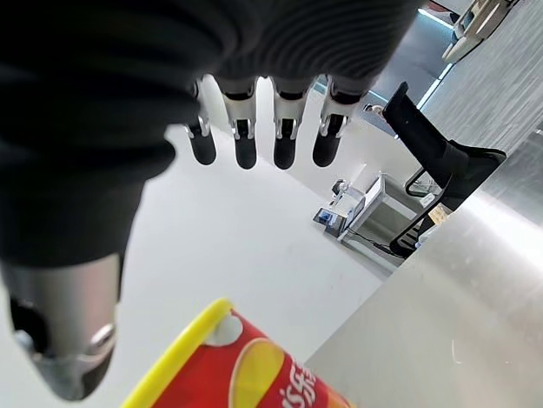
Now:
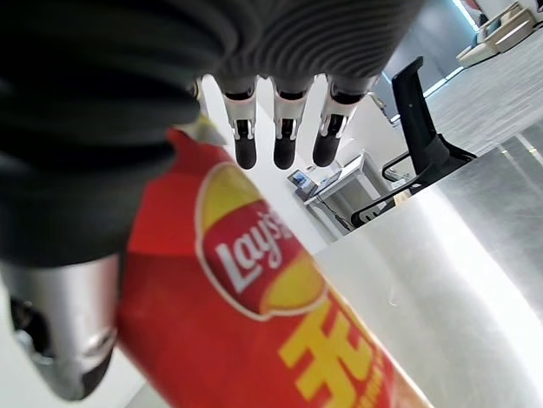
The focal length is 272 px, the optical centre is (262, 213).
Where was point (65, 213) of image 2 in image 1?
on the gripper
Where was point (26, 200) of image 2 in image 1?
on the gripper
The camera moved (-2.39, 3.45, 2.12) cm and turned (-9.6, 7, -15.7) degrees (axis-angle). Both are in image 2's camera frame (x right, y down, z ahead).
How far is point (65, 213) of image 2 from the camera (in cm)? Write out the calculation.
Same point in image 1: it moves with the camera, so can't triangulate
Estimated depth ~ 4.9 cm
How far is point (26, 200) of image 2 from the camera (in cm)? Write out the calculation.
Same point in image 1: it moves with the camera, so can't triangulate
Estimated depth ~ 4.7 cm
